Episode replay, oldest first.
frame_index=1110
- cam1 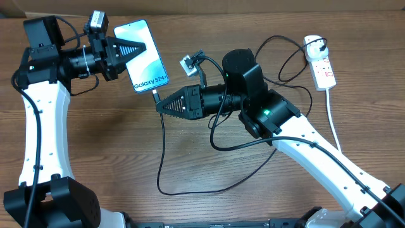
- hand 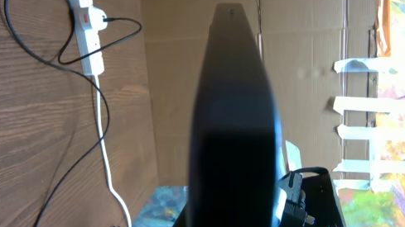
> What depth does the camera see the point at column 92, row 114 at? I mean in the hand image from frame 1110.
66.5 cm
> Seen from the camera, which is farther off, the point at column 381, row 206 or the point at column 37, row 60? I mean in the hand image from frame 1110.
the point at column 381, row 206
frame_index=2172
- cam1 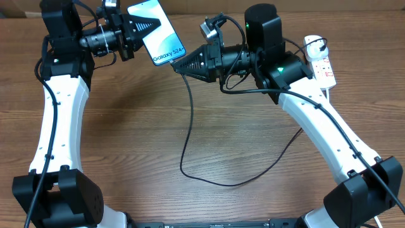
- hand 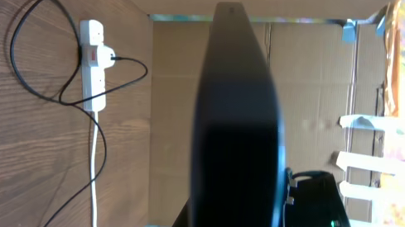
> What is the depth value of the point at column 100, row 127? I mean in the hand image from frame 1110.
70.0 cm
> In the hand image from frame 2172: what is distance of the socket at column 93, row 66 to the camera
58.8 cm
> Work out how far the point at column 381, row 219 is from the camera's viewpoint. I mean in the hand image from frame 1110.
105.0 cm
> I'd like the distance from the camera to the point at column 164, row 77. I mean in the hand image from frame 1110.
107.1 cm
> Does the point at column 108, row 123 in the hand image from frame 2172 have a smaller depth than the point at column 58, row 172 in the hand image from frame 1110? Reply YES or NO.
NO
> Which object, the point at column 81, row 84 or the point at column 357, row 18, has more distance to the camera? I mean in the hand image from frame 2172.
the point at column 357, row 18
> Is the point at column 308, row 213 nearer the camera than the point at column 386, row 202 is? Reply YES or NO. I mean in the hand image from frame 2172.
YES
